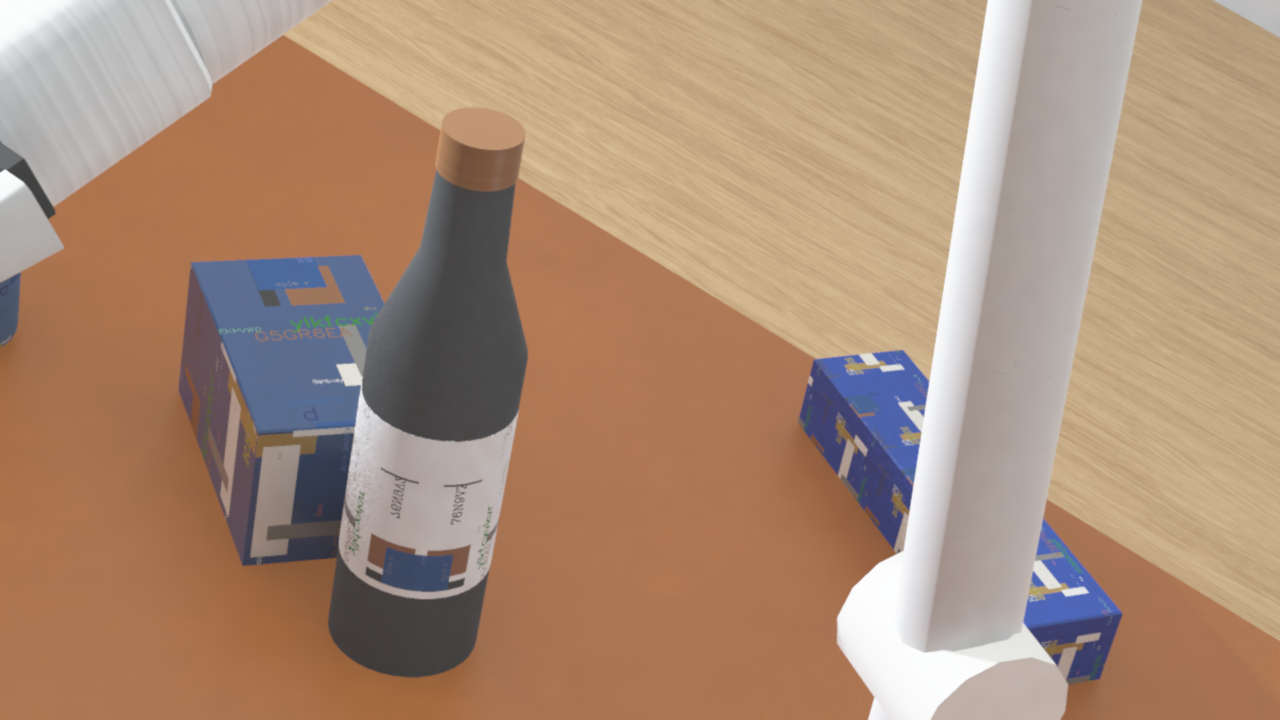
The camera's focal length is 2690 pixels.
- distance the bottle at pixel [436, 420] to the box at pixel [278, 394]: 116mm
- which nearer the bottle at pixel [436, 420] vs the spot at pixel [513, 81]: the bottle at pixel [436, 420]
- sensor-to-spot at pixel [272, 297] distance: 1137mm
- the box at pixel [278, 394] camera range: 1080mm
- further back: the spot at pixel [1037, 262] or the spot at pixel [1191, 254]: the spot at pixel [1191, 254]
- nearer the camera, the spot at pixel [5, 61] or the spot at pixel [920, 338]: the spot at pixel [5, 61]
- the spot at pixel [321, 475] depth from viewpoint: 1081mm
